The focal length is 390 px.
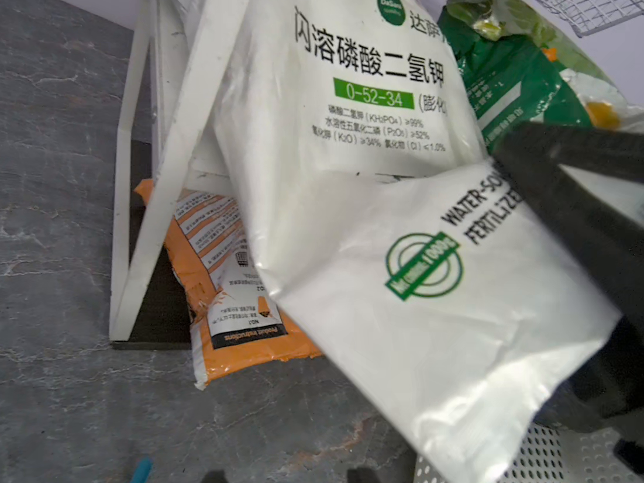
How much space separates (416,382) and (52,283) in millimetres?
284

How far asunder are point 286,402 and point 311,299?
0.24 meters

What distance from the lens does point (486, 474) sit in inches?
3.11

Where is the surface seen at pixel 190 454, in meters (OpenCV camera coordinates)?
(-0.091, 0.138, 0.256)

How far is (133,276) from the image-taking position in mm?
204

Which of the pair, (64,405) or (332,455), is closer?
(64,405)

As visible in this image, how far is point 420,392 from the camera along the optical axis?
3.37 inches

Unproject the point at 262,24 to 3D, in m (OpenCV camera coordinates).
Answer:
(-0.022, -0.072, 0.145)

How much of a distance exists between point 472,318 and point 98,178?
0.35m

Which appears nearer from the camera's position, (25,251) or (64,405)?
(64,405)

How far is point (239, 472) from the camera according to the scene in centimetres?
26.7

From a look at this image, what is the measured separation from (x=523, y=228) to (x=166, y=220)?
0.471 feet

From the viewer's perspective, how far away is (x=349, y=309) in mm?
98

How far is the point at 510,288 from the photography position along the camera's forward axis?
95 millimetres

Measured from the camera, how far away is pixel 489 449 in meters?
0.08

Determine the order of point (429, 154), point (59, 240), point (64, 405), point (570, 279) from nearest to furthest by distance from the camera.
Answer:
point (570, 279)
point (429, 154)
point (64, 405)
point (59, 240)

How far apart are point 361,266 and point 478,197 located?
0.118 ft

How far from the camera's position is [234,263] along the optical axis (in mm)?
268

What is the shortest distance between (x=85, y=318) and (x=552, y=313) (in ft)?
0.94

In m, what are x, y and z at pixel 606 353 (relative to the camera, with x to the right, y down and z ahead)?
(0.067, 0.025, 0.100)

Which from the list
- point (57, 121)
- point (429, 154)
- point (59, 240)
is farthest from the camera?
point (57, 121)

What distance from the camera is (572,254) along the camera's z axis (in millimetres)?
97

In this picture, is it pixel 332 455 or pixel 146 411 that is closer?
pixel 146 411
